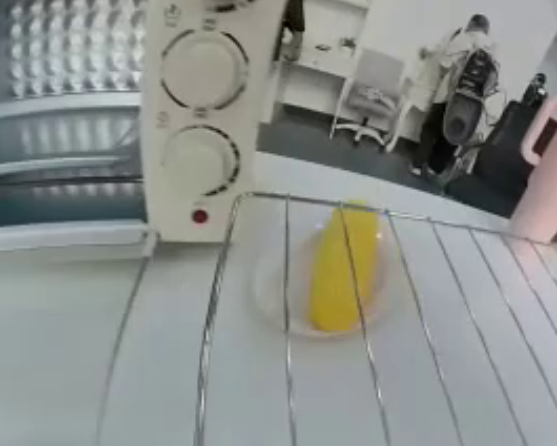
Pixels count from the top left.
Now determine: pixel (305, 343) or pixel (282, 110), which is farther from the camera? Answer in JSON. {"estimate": "pixel (282, 110)"}
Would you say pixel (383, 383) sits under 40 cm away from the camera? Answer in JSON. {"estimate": true}
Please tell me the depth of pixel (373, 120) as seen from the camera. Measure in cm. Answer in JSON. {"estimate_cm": 339.4}
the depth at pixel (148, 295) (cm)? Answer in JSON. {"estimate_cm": 25.4}
